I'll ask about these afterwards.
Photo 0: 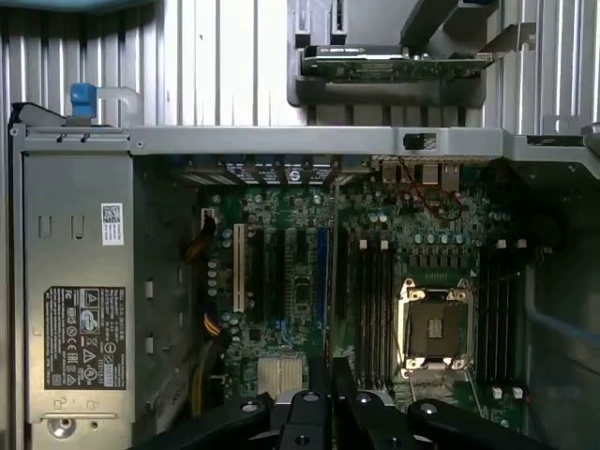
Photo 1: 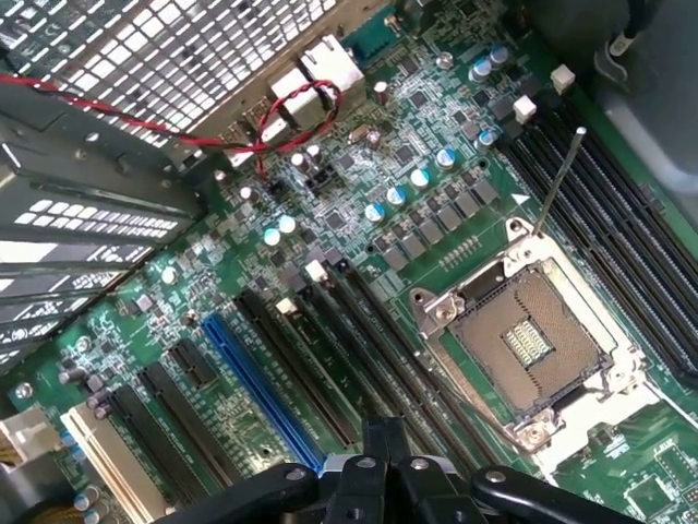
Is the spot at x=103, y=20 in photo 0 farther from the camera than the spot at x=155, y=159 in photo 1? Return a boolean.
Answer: True
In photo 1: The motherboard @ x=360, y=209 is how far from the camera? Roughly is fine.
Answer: 8 inches
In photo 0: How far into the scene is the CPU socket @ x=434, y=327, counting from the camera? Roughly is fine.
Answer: 15 inches
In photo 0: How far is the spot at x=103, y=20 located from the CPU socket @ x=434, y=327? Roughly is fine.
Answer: 19 inches
